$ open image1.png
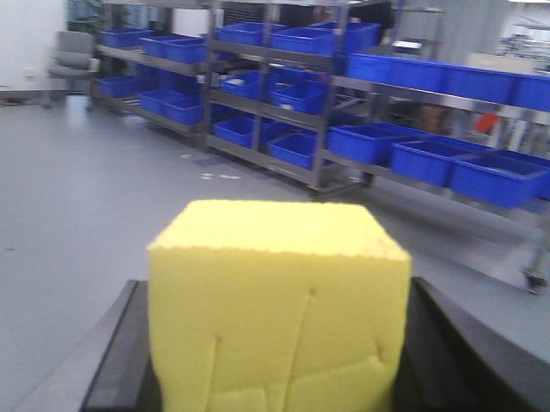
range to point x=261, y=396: 0.09 metres.
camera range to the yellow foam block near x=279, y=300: 0.08 metres.
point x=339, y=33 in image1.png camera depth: 2.70 metres.
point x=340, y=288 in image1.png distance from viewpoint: 0.08 metres.
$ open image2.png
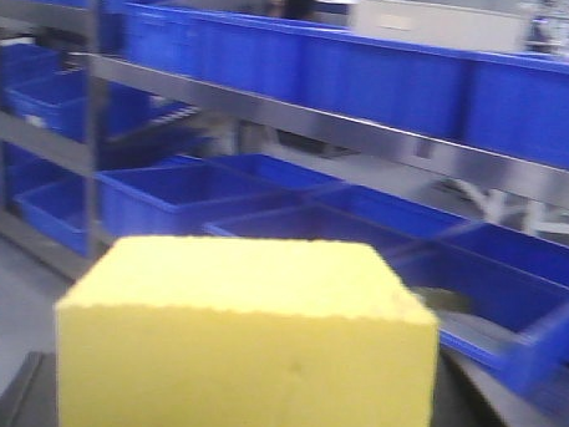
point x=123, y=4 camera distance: 1.66 metres.
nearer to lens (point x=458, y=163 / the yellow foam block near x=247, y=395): The yellow foam block near x=247, y=395.
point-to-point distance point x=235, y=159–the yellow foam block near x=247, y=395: 2.07 metres.
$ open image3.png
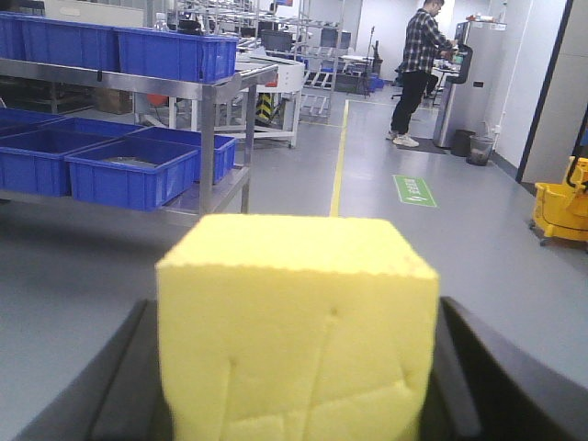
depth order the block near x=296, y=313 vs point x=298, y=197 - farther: Point x=298, y=197.
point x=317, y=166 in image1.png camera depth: 2.94 metres.
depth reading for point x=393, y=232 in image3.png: 0.10 metres.
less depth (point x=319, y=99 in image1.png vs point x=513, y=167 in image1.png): Point x=513, y=167 in image1.png.
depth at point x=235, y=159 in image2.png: 2.14 metres.
